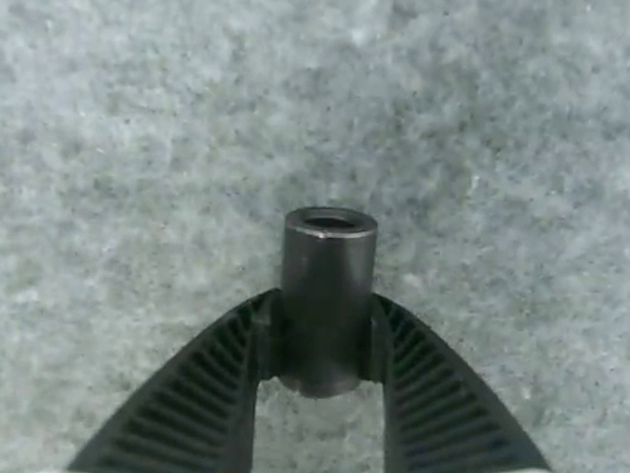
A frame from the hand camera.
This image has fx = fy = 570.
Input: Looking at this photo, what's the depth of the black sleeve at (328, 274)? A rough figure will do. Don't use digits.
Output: eleven centimetres
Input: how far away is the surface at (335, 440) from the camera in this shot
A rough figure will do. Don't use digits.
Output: fourteen centimetres
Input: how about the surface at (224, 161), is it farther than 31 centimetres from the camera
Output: nope
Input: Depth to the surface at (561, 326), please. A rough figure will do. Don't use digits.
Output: thirteen centimetres
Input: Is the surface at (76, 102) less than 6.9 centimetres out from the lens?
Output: nope
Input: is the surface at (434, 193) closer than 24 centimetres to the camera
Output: yep
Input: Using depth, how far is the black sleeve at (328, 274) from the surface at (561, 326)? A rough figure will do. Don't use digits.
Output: six centimetres
